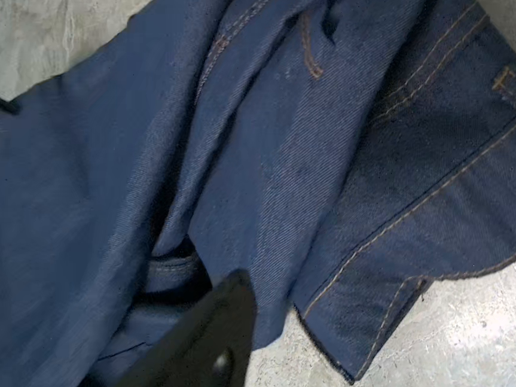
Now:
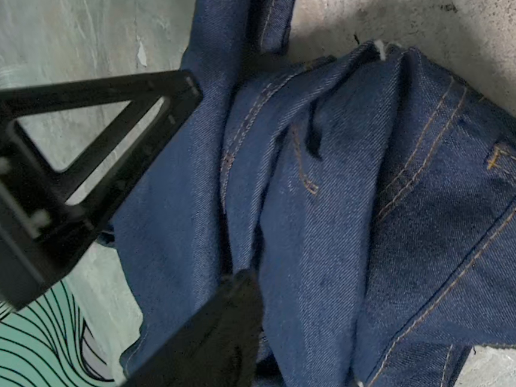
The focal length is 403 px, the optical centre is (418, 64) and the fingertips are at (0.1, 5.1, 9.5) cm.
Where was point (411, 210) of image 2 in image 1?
[403, 124]
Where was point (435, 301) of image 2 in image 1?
[412, 209]
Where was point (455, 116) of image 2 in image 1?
[473, 32]
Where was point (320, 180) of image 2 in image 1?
[327, 63]
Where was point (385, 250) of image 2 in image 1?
[370, 155]
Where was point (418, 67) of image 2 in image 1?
out of view
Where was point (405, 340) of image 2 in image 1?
[367, 252]
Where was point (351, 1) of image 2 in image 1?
out of view
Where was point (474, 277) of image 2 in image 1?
[457, 189]
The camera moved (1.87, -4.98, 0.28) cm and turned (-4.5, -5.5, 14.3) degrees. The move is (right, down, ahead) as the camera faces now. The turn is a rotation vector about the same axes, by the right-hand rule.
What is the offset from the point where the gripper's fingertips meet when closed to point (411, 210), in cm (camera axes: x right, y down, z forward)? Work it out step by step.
Same point in image 1: (403, 124)
Lens distortion: small
Without the rotation = (403, 124) rotated by (4.5, 5.5, -14.3) degrees = (453, 89)
Shift in y = 89 - 210 = -121 px
Pixels from centre = 89 - 64 = 25 px
Depth = (focal length * move down - pixels from centre * move ahead) / shift = (403 * (-4.98) - 25 * 0.28) / (-121) = (-2006.94 - 7) / (-121) = -2013.94 / (-121) = 16.6 cm
Right of the camera: about -0.3 cm
Down from the camera: about 5.7 cm
Offset = (right, down, depth) - fingertips = (-0.3, 5.7, 16.6) - (0.1, 5.1, 9.5) = (-0.4, 0.6, 7.1) cm
Between the fingers? no
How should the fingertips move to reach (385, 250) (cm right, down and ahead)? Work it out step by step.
Same point in image 1: (370, 155)
Lens distortion: small
Without the rotation = (370, 155) rotated by (4.5, 5.5, -14.3) degrees = (429, 126)
Shift in y = 126 - 250 = -124 px
Pixels from centre = 126 - 64 = 62 px
Depth = (focal length * move down - pixels from centre * move ahead) / shift = (403 * (-4.98) - 62 * 0.28) / (-124) = (-2006.94 - 17.36) / (-124) = -2024.3 / (-124) = 16.3 cm
Right of the camera: about -1.4 cm
Down from the camera: about 7.1 cm
Offset = (right, down, depth) - fingertips = (-1.4, 7.1, 16.3) - (0.1, 5.1, 9.5) = (-1.5, 2.0, 6.8) cm
Between the fingers? no
